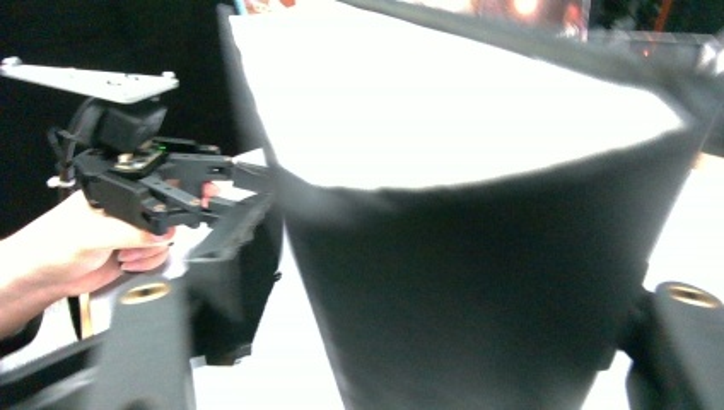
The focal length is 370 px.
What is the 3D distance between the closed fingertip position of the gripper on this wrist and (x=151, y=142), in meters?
0.264

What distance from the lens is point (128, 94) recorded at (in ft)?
0.809

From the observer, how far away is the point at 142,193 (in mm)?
241

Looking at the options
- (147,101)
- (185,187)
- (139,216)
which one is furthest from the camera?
(185,187)

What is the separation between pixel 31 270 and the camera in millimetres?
289

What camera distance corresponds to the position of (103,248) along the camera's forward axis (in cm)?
29.3

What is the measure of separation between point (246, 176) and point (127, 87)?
10.6 centimetres

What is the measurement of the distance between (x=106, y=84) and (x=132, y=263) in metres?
0.157

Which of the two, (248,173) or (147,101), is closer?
(147,101)

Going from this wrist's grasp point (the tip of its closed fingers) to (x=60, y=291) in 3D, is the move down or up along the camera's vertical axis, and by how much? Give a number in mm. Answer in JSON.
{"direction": "down", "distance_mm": 67}

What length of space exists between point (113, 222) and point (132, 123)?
3.24 inches

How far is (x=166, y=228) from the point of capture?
0.246 m

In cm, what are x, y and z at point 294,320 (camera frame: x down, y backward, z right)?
(8.6, -27.7, -5.0)

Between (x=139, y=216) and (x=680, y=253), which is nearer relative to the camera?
(x=139, y=216)

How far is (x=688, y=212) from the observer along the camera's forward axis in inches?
12.07

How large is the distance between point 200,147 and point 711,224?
42.3 centimetres

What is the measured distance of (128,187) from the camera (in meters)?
0.242

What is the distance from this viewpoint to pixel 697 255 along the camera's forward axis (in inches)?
10.70

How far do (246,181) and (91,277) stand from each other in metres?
0.159

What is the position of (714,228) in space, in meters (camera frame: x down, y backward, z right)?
(0.018, -0.289, 0.277)

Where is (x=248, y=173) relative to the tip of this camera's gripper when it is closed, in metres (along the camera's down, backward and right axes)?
(-0.033, -0.205, -0.105)

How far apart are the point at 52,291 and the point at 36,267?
3.1 cm

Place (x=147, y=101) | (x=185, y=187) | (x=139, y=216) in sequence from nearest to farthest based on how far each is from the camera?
(x=139, y=216), (x=147, y=101), (x=185, y=187)

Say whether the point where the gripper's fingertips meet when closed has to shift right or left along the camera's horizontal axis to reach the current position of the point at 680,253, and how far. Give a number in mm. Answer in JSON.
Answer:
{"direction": "right", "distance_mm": 230}

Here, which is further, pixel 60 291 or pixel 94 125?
pixel 60 291

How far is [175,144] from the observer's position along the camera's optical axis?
0.311 metres

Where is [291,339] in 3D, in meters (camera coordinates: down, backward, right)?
(0.096, -0.265, -0.050)
